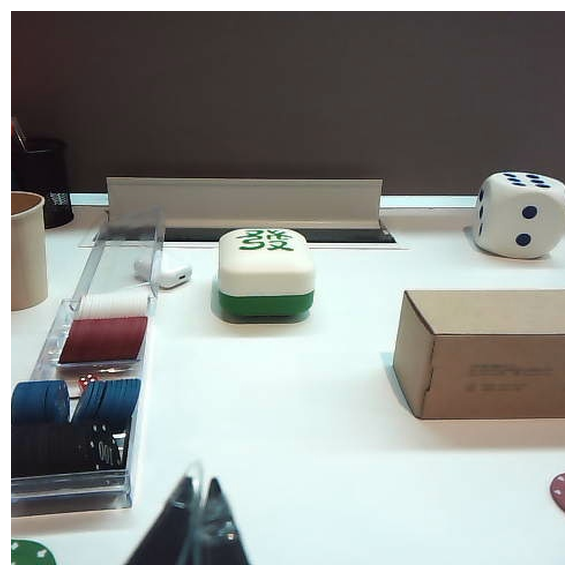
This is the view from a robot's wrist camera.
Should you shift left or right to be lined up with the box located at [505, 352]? right
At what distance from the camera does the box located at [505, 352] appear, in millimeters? 338 millimetres
